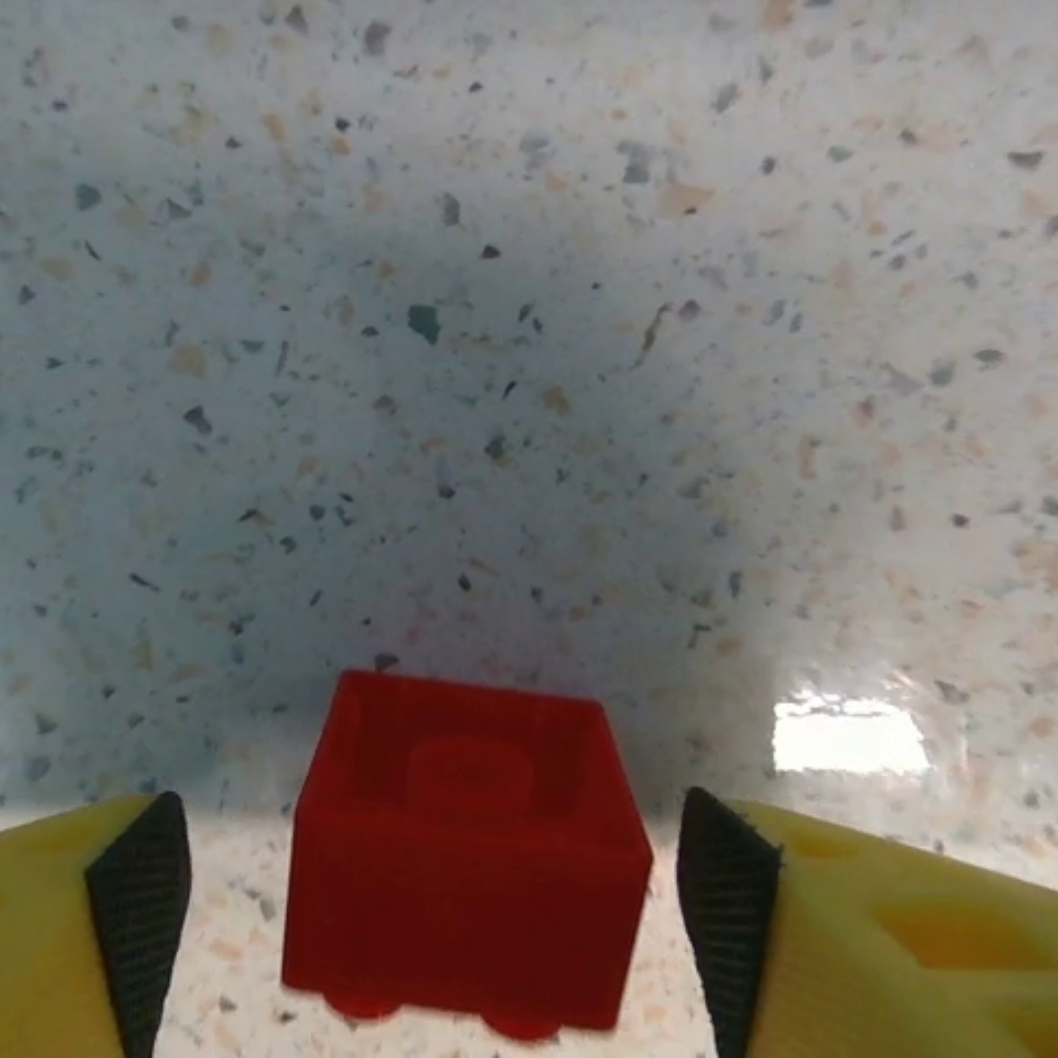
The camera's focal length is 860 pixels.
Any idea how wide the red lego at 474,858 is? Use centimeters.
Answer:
About 3.1 cm, judging by the image.
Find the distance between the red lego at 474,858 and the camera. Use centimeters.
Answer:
The red lego at 474,858 sits about 7.5 cm away.
